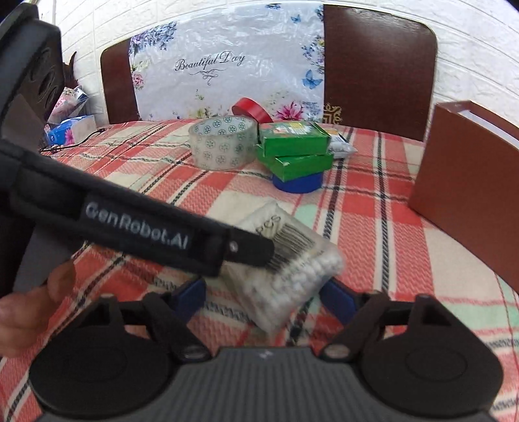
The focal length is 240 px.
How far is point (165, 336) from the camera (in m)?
0.061
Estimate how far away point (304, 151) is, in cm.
21.4
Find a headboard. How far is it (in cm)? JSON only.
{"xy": [381, 57], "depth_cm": 30.7}
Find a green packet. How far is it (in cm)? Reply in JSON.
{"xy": [287, 169], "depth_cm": 21.2}
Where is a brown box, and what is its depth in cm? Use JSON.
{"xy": [465, 189], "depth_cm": 14.2}
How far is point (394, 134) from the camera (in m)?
0.378
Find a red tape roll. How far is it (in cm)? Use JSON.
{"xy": [247, 107], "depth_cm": 29.2}
